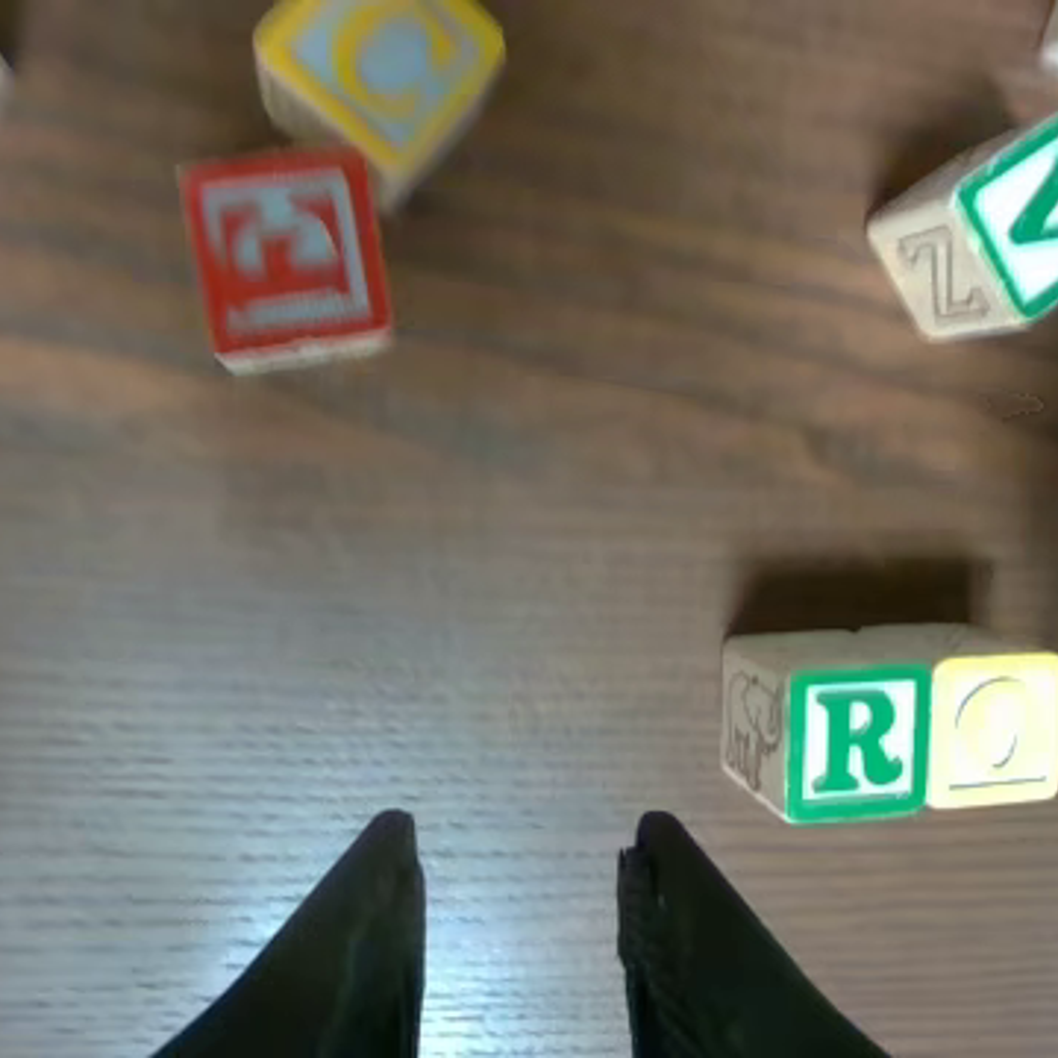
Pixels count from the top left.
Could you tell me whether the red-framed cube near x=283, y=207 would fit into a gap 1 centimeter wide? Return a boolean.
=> False
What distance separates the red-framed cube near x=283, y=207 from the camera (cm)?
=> 15.0 centimeters
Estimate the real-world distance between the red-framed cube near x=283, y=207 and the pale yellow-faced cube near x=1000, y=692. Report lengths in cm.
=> 15.9 centimeters
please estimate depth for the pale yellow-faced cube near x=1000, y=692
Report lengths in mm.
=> 185 millimeters
